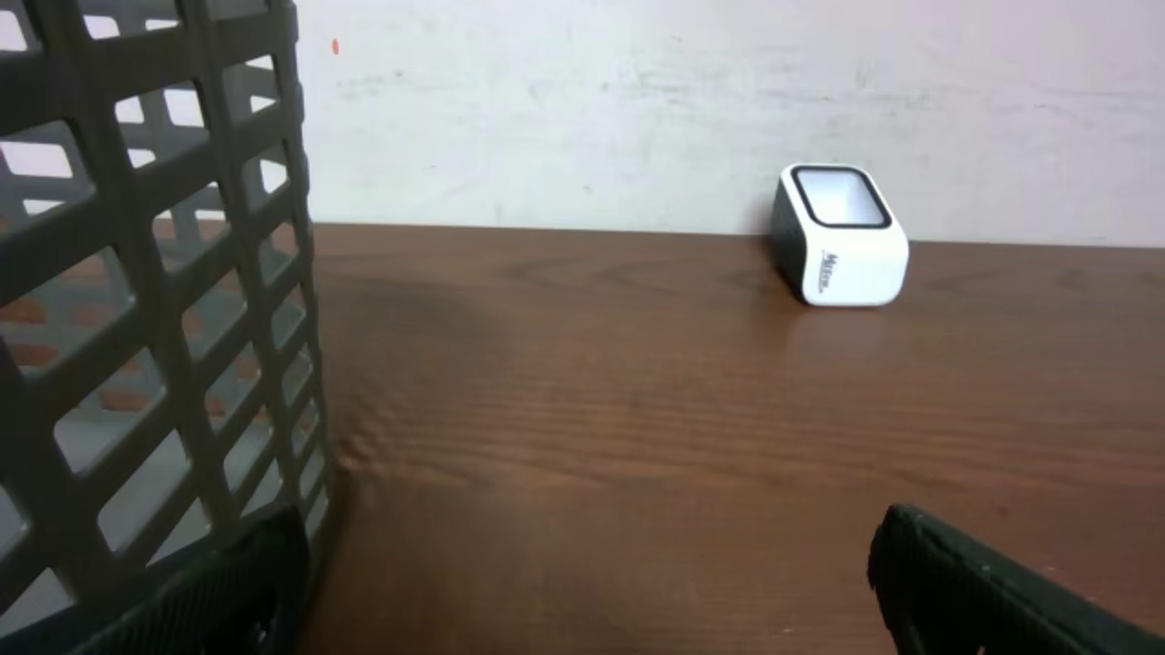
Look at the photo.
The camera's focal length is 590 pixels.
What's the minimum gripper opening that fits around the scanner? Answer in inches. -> 4.9 in
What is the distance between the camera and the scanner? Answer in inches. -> 18.0 in
